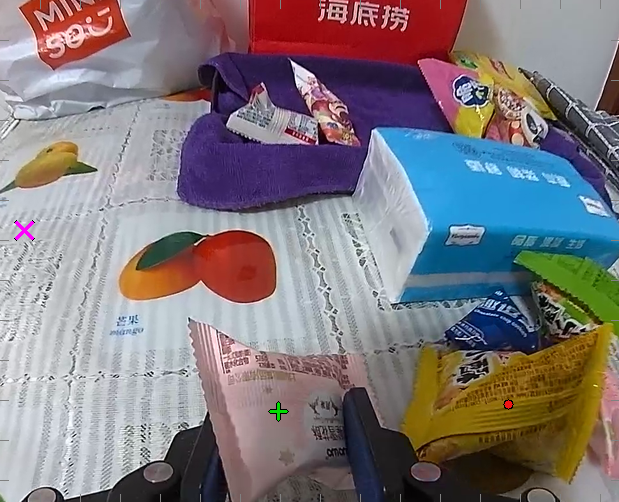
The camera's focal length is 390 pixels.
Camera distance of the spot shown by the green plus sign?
~0.092 metres

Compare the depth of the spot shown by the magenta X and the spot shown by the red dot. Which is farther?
the spot shown by the magenta X

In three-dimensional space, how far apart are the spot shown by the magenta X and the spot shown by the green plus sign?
~0.216 metres

